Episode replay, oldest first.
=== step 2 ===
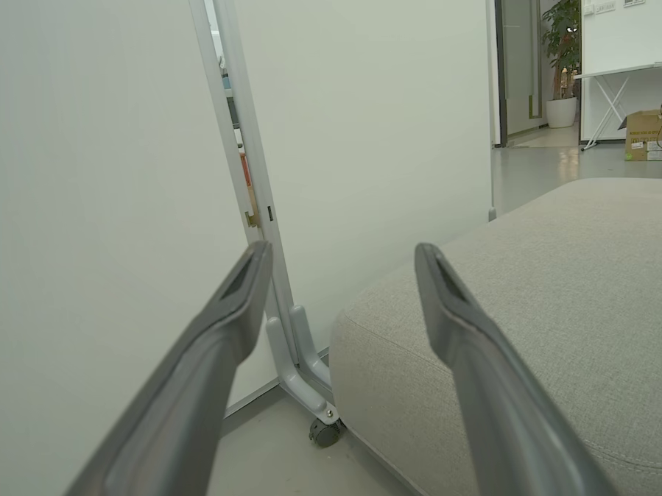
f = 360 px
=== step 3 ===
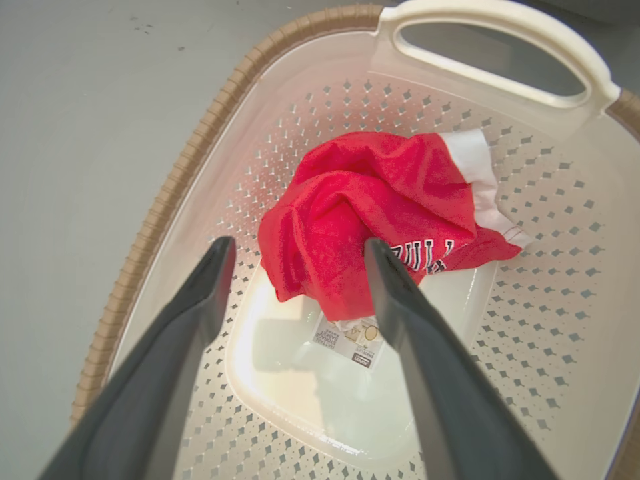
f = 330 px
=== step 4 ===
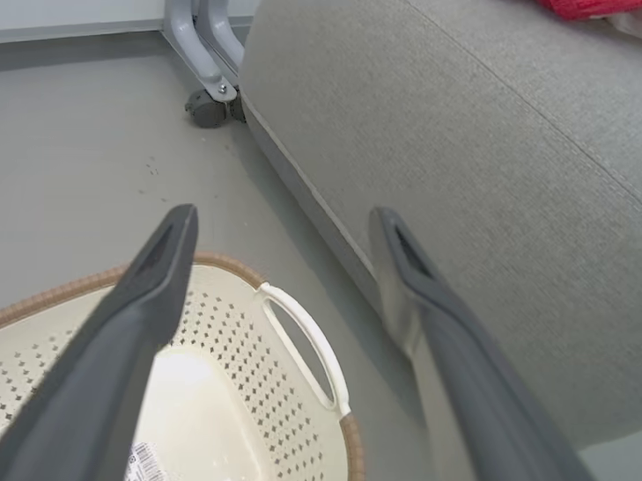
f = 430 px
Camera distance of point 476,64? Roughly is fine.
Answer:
It's 34 cm away.
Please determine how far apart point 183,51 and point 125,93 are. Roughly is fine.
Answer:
12 cm
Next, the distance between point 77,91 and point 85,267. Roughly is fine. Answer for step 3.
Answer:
Roughly 22 cm in a straight line.
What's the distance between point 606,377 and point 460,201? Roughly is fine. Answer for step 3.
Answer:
They're about 12 cm apart.
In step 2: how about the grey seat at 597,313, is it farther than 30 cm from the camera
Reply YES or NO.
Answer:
YES.
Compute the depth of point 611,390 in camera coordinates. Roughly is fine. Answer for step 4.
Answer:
33 cm, roughly.
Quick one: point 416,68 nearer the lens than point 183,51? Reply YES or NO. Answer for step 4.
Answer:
YES.
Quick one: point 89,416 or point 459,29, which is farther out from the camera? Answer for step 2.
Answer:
Point 459,29 is the farther one.
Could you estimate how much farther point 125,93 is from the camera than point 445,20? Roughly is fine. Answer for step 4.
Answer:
Looks like 28 cm.
